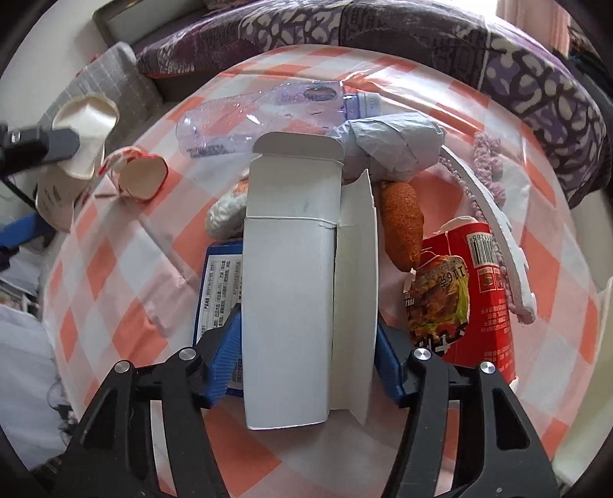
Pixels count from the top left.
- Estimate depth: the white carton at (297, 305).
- Roughly 10.7 centimeters from the viewpoint.
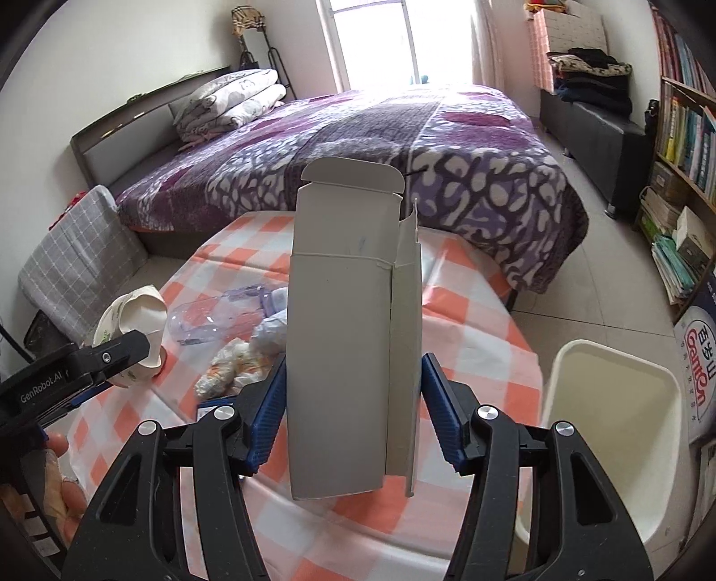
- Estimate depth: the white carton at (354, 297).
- Roughly 12.6 centimeters from the viewpoint.
